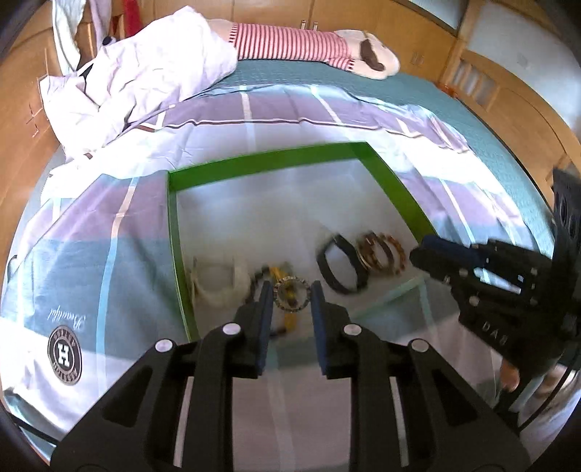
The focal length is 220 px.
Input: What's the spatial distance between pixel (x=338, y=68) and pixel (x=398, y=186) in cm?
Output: Around 79.9 cm
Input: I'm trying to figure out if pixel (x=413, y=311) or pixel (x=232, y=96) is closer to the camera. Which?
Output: Pixel (x=413, y=311)
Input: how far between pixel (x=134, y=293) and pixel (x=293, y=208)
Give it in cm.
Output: Around 23.5 cm
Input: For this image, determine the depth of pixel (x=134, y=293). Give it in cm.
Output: Around 21.0 cm
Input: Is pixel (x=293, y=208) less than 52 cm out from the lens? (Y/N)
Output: Y
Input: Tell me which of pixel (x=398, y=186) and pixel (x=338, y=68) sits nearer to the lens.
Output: Pixel (x=398, y=186)
